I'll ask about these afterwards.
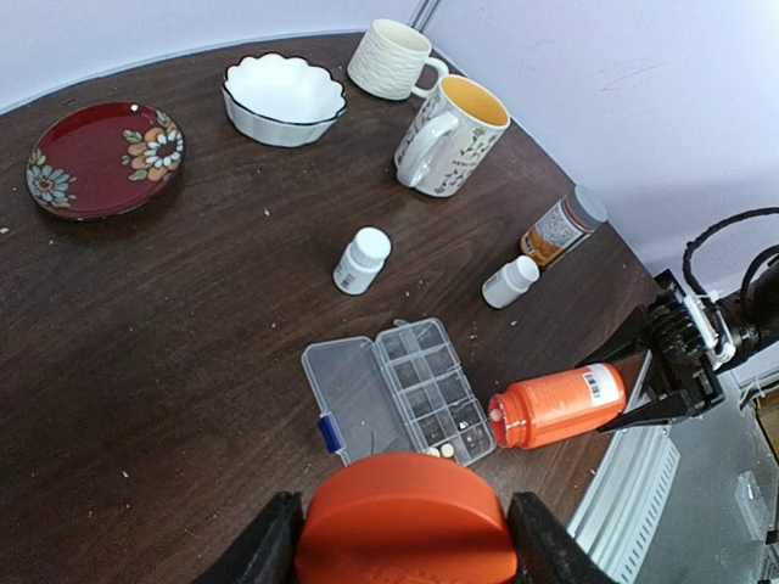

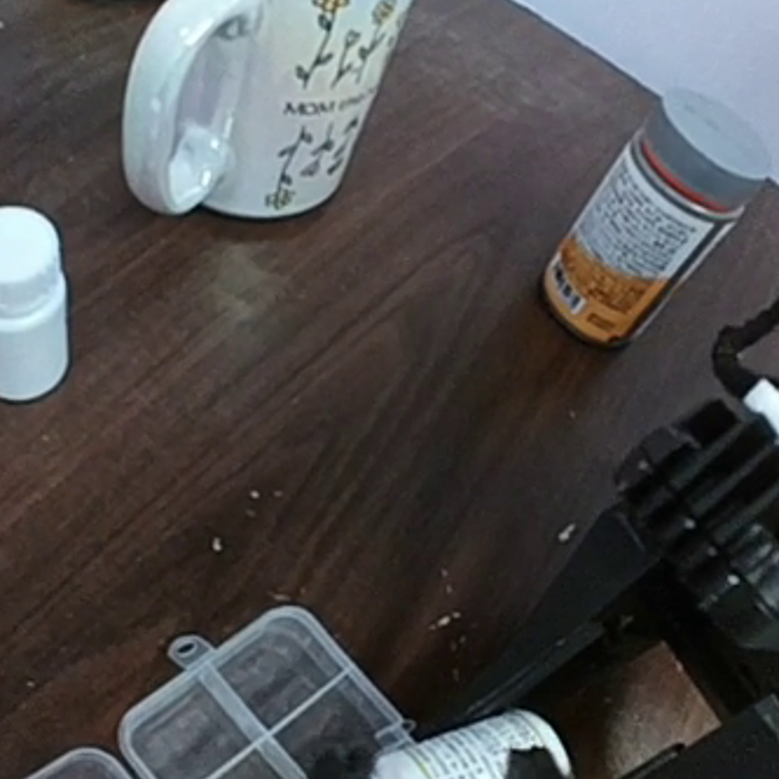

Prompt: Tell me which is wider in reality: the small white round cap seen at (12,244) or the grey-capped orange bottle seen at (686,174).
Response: The grey-capped orange bottle

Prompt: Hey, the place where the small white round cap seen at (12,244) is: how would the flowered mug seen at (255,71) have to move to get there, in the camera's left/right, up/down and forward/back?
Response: Left by 5.7 centimetres, down by 6.7 centimetres, back by 5.4 centimetres

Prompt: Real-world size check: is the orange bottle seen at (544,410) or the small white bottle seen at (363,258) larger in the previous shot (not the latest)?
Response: The orange bottle

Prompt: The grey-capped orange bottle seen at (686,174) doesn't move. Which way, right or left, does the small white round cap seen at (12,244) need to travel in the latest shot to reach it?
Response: Right

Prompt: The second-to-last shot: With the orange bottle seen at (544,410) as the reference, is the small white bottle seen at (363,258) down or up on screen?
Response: Up

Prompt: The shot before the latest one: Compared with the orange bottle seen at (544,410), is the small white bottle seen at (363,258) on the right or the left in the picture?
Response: Left

